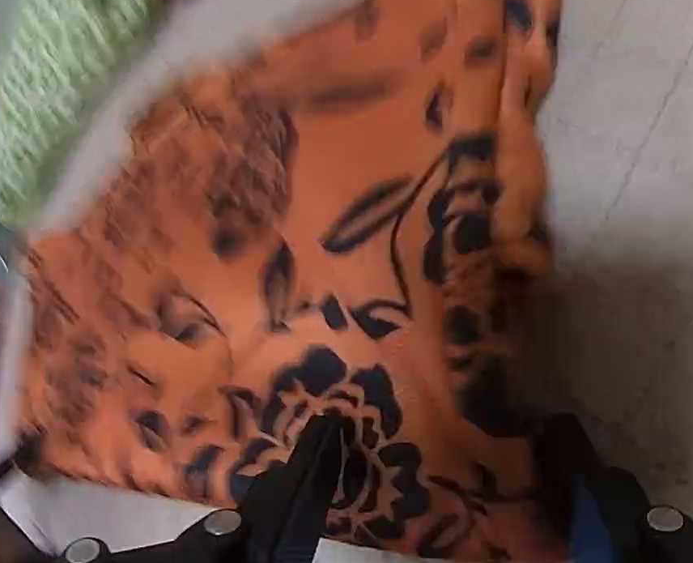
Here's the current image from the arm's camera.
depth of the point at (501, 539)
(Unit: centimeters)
10.1

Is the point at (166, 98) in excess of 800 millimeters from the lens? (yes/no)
No.

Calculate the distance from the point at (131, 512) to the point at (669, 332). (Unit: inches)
11.2

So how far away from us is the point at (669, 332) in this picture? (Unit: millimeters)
101

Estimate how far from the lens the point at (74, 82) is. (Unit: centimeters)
62.2

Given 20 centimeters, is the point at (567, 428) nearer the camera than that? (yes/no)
Yes.

